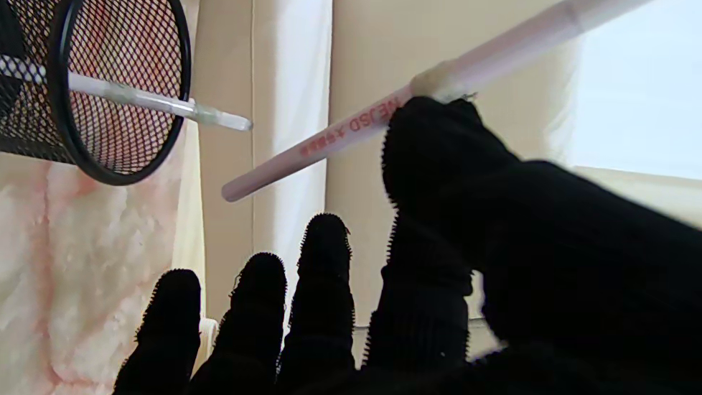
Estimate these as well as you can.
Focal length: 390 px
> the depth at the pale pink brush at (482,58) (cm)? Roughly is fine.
10 cm
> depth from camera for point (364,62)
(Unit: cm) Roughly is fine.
38 cm
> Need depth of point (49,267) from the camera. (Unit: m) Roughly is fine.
0.25 m
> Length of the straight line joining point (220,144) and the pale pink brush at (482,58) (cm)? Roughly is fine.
30 cm
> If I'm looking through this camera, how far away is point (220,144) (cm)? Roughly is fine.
36 cm
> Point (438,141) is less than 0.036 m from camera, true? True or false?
False
